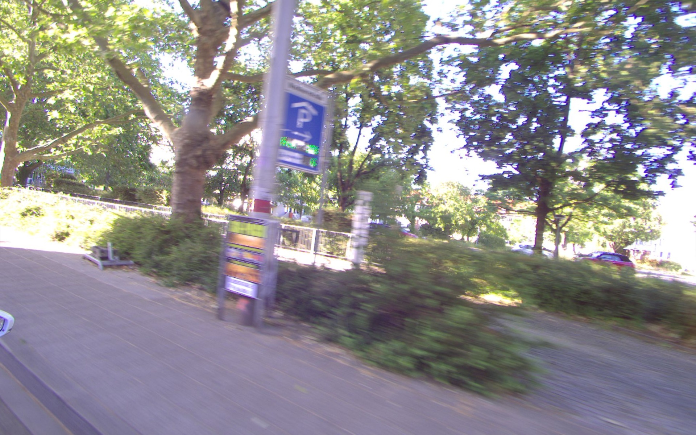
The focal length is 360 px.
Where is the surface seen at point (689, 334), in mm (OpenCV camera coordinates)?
(6122, 1850, 6437)

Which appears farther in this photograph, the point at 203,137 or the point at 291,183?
the point at 291,183

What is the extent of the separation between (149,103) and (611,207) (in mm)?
24183

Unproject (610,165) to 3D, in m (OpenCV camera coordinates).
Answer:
(7.24, -1.66, 9.92)

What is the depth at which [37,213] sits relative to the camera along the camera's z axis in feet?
34.4

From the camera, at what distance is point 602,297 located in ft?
24.3

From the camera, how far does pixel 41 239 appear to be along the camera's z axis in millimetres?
8873

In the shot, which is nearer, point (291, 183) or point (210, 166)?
point (210, 166)

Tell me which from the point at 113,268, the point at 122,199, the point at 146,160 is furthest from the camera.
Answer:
the point at 146,160

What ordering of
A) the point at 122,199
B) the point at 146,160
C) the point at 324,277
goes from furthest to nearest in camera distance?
the point at 146,160, the point at 122,199, the point at 324,277

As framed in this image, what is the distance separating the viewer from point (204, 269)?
604cm

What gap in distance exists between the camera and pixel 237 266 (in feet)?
13.9

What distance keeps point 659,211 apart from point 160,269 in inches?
2630

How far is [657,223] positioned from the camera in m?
50.9

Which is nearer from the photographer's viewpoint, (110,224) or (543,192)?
(110,224)

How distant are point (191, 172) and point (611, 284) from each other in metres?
9.33

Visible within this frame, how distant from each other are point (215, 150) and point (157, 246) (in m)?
2.24

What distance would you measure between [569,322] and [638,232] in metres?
60.3

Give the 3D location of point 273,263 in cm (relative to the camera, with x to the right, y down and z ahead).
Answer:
(-97, 44, 455)

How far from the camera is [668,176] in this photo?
13155 millimetres

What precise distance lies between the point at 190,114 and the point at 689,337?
10.3m

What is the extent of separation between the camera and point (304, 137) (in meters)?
6.70

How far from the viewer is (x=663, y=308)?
7.25 meters
